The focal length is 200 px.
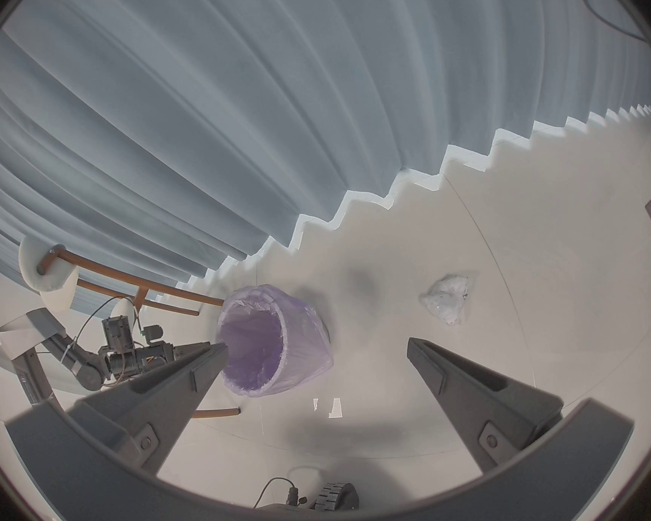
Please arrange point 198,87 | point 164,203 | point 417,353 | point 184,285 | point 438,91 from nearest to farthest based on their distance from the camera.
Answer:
point 417,353, point 198,87, point 438,91, point 164,203, point 184,285

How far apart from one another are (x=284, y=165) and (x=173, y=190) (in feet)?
1.17

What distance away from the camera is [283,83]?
13.15 inches

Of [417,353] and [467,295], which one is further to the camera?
[467,295]

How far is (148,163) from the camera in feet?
1.26

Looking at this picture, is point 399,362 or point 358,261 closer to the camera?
point 399,362

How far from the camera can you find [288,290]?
0.70 m

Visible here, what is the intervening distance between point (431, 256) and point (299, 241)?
18.58 inches

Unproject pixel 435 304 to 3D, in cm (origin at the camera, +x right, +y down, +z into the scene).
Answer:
(25.3, 10.3, 41.1)

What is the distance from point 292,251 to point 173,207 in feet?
1.47

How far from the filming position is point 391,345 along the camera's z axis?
1.555ft

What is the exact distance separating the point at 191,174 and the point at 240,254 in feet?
1.42

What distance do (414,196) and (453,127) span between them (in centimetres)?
26.1

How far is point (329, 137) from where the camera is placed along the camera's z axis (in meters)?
0.46

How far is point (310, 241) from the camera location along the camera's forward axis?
2.376 feet

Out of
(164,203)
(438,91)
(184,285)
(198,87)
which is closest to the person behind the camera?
(198,87)

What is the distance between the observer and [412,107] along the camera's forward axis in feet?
1.19

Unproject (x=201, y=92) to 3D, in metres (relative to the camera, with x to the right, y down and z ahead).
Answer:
(-0.246, -0.332, 0.264)

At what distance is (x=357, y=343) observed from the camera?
20.36 inches

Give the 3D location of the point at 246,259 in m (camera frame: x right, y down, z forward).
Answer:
(-0.365, -0.004, 0.869)

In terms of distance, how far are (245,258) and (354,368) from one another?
61.1cm

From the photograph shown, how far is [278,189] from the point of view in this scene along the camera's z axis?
626mm

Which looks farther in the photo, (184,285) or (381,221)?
(184,285)
